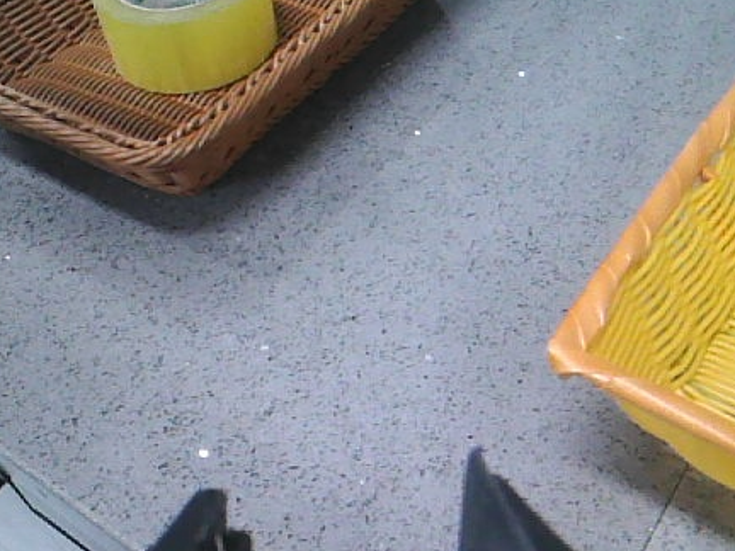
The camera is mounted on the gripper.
Suppose the robot wants the yellow basket near x=730, y=317 to leave its view as fast as possible. Should it rotate the camera right or left?
A. right
B. left
=> B
If I widen the canvas only on the side opposite where the tape lies relative to the gripper, do I extend the left or right edge?
A. right
B. left
=> A
To blur out the tape for privacy, which half of the image should I blur, right or left?
A. right
B. left
=> B
If a hand at the photo's centre retreats from the yellow basket near x=730, y=317, does it go right or left?
A. left
B. right
=> A
